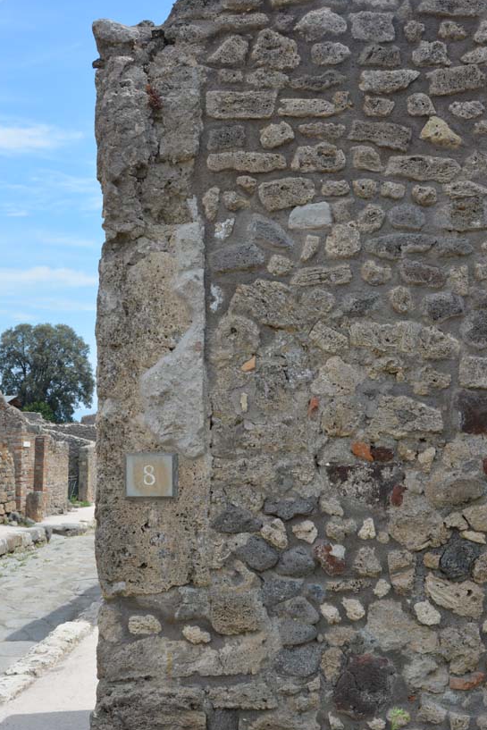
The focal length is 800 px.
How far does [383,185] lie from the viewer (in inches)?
114

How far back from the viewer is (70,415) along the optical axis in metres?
44.7

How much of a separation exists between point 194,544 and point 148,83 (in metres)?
1.71

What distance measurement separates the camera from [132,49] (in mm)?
3039

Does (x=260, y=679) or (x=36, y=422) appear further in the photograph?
(x=36, y=422)

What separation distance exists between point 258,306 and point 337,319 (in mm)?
285

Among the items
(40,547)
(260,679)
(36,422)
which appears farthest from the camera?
(36,422)

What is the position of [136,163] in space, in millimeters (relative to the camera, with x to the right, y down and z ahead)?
(-397, -747, 2958)

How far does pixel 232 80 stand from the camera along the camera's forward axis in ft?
9.72

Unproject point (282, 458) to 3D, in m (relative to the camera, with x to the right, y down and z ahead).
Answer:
(0.14, 0.33, 2.80)

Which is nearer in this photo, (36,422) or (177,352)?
(177,352)

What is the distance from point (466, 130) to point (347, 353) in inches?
36.8

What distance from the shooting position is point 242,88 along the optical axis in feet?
9.74

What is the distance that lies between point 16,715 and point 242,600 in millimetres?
2609

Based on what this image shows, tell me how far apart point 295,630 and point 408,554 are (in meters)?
0.47

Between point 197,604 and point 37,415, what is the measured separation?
24.4 metres

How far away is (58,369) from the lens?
44387 millimetres

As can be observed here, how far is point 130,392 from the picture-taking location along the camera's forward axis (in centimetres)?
289

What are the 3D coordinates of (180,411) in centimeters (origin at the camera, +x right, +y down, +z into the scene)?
(-23, 17, 283)

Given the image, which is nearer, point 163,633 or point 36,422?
point 163,633

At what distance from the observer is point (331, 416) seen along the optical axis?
2.82 metres

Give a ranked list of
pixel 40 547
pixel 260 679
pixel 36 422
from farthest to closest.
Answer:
pixel 36 422
pixel 40 547
pixel 260 679

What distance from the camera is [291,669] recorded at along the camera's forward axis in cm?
270
